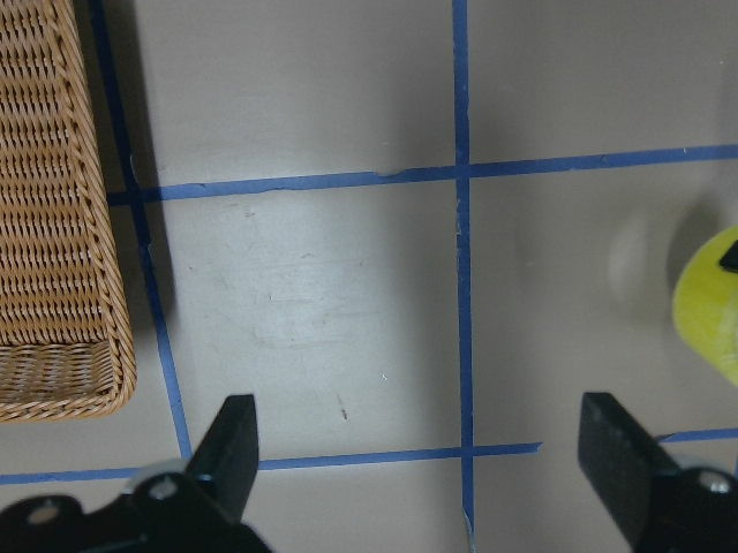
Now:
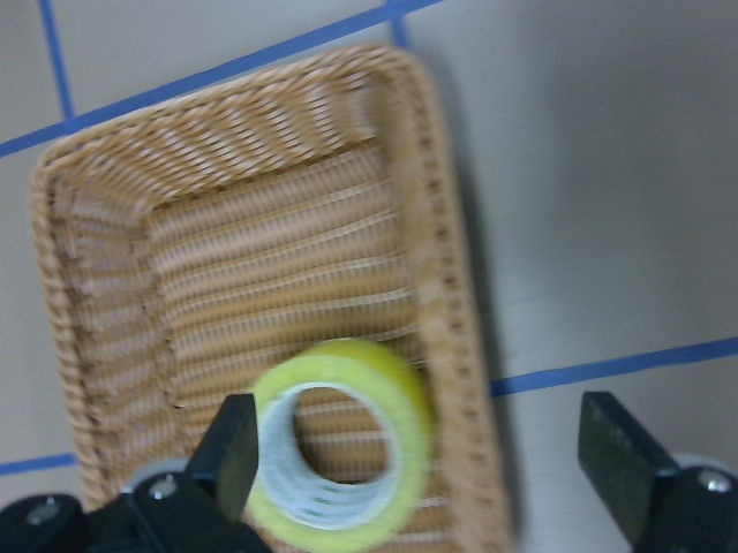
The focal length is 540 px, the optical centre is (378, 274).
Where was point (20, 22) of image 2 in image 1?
out of view
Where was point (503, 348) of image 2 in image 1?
[153, 160]
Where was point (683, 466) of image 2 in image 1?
on the gripper
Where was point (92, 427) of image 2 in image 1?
out of view
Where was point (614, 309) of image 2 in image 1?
[243, 139]
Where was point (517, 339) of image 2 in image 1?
[164, 154]
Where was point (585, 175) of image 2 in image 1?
[227, 16]
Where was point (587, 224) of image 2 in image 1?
[226, 61]
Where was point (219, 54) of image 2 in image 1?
out of view
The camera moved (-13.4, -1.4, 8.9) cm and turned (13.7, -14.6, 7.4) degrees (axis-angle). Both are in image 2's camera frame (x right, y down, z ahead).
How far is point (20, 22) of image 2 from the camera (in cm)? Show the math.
Match in image 1: out of view, so can't triangulate
Depth ≈ 37.5 cm
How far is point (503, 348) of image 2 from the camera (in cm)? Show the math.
Match in image 1: (153, 160)
Lens distortion: small
With the camera's turn undone = (153, 160) rotated by (-13.7, 14.6, -7.4) degrees = (301, 313)
Parallax in x = 301 - 503 = -202 px
Pixels from centre = 301 - 378 = -77 px
Depth = (focal length × move right - pixels from centre × move ahead) / parallax = (540 × (-13.4) - (-77) × 8.9) / (-202) = (-7236 - (-685.3)) / (-202) = -6550.7 / (-202) = 32.4 cm
